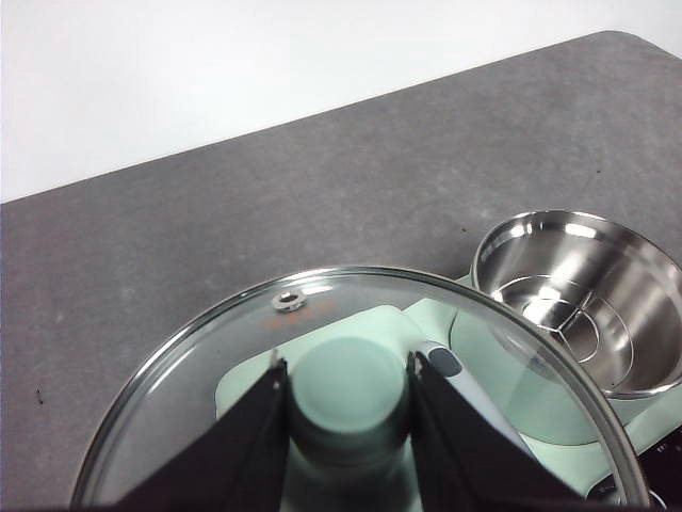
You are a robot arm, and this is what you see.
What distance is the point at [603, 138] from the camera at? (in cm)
68.8
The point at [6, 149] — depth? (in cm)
53.0
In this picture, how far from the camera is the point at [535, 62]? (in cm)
81.9
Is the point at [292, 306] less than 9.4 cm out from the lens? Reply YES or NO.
NO
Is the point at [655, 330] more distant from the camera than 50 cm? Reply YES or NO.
NO
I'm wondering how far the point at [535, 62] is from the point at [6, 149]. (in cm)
77.4
